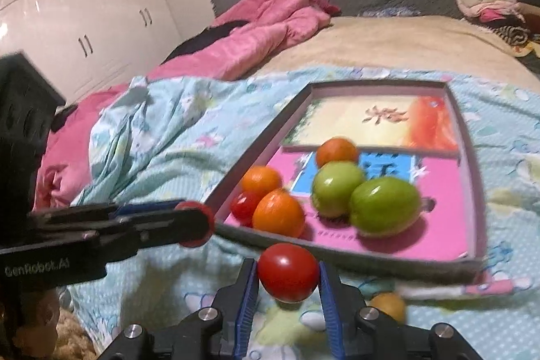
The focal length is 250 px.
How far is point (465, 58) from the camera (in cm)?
44.6
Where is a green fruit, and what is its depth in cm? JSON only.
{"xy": [334, 182], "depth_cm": 18.7}
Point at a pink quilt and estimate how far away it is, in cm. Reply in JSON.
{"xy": [284, 14], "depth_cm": 120.3}
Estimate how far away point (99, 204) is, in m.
0.14
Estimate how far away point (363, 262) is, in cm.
14.8
